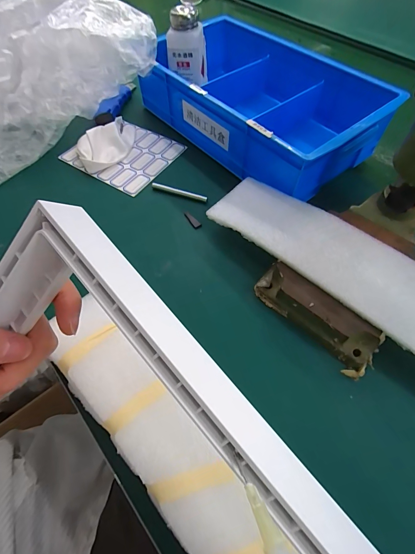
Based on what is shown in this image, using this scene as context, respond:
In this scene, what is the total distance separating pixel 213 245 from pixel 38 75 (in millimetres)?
339

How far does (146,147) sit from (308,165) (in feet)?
0.831

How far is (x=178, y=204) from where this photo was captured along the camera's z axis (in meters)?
0.373

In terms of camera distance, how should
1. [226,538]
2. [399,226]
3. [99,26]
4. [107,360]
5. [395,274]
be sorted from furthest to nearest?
[99,26] > [399,226] > [395,274] > [107,360] > [226,538]

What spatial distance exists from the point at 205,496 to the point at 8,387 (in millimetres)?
143

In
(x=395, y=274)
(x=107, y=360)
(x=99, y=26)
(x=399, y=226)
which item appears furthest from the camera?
(x=99, y=26)

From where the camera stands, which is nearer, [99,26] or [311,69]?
[99,26]

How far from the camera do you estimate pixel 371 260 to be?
10.92 inches

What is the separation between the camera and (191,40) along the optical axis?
39.0 centimetres

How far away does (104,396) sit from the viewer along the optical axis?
0.218 meters

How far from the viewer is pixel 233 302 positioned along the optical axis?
1.001 ft

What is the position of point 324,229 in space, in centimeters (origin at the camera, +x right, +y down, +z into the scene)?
(12.4, -5.1, 30.2)

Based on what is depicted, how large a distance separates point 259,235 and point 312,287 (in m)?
0.075

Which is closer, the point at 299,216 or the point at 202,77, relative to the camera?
the point at 299,216

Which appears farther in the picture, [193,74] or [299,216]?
[193,74]

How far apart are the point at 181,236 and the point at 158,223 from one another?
39 millimetres

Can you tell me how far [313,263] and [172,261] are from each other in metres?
0.155

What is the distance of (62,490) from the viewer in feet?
1.098

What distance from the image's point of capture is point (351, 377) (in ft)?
0.858

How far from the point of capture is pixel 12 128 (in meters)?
0.447

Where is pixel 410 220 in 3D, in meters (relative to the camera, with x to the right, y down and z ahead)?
(0.220, -0.061, 0.311)

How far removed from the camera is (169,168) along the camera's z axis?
0.412 m

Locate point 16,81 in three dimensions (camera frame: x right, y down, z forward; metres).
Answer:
(-0.260, -0.266, 0.379)
